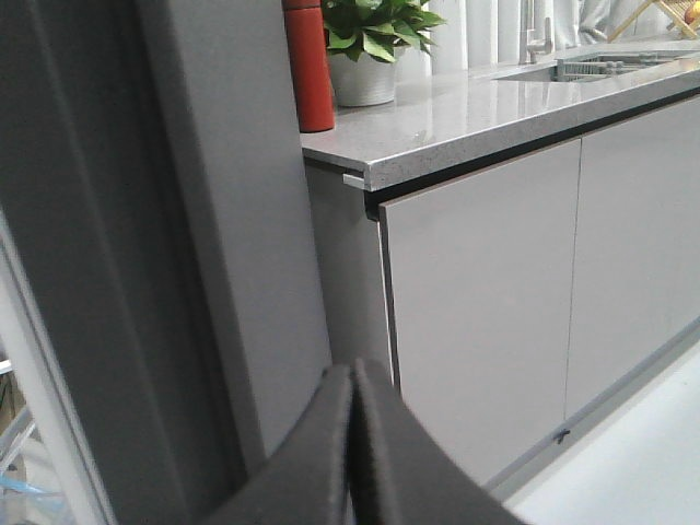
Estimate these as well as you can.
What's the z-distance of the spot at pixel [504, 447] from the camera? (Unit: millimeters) Approximately 1141 millimeters.
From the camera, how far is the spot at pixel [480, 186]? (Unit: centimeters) Approximately 86.2 centimeters.
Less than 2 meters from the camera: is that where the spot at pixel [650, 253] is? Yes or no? Yes.
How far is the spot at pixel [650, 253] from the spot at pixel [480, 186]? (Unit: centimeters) Approximately 65.5 centimeters.
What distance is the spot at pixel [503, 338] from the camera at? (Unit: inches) Approximately 40.1 inches.
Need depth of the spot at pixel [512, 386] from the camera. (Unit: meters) Approximately 1.086 meters.
